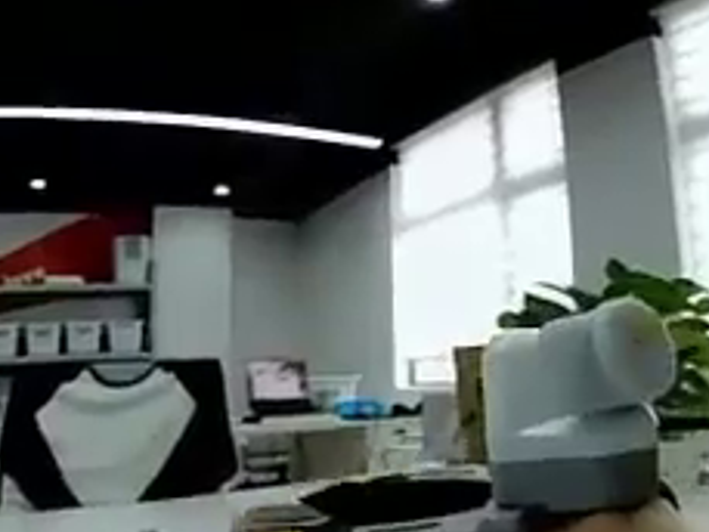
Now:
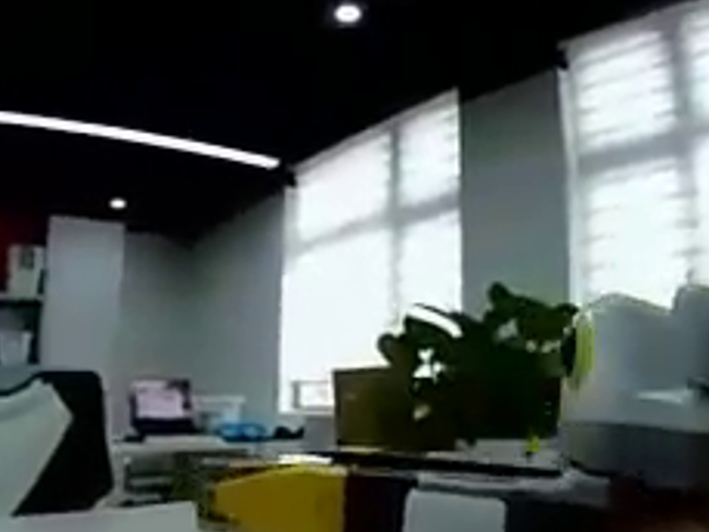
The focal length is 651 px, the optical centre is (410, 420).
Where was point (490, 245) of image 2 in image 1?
[600, 218]
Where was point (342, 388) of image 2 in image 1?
[463, 364]
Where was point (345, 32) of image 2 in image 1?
[436, 11]
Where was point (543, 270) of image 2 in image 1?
[655, 242]
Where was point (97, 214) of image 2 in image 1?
[202, 202]
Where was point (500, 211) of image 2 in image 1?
[607, 183]
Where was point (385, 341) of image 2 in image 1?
[505, 318]
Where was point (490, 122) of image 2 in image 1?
[590, 92]
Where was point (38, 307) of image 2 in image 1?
[148, 296]
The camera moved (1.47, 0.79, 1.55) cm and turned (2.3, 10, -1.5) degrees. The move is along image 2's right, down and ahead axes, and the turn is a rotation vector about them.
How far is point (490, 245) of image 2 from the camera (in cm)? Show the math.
Match in image 1: (600, 218)
Lens distortion: too large to triangulate
Depth: about 304.5 cm
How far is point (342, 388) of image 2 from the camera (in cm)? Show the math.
Match in image 1: (463, 364)
Lens distortion: small
With the camera's turn undone = (463, 364) rotated by (-2.3, -10, 1.5) degrees = (350, 390)
Shift in x = 350 - 342 = 8 px, too small to triangulate
Depth: about 121.3 cm
